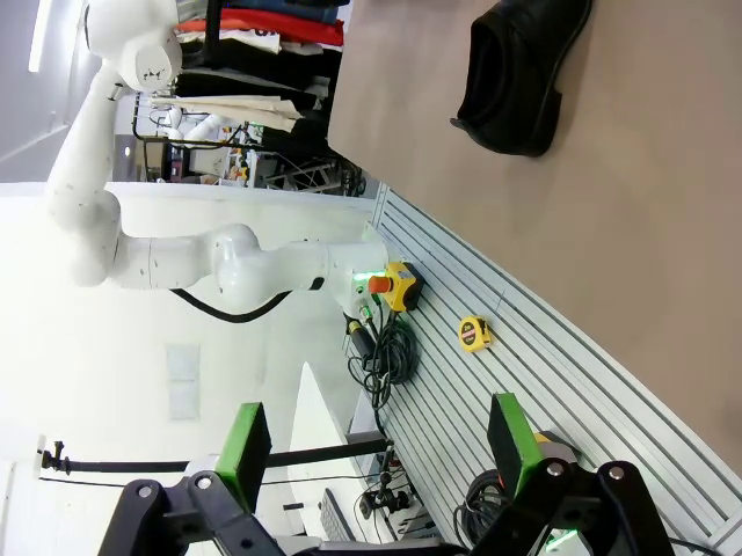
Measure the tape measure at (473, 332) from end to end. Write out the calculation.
True span ≈ 5.9 cm
Edge pixels: (468, 316), (479, 349)
Span in pixels = √((479 - 468)² + (349 - 316)²) = 35 px
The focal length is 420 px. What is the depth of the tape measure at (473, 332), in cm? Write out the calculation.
Distance = focal length · true span / span in pixels = 420 · 5.9 / 35 = 70.8 cm
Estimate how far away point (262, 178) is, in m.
3.506
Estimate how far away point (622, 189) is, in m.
0.311
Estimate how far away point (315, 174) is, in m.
3.617
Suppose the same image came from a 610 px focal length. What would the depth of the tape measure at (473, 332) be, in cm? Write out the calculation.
Distance = focal length · true span / span in pixels = 610 · 5.9 / 35 = 102.8 cm
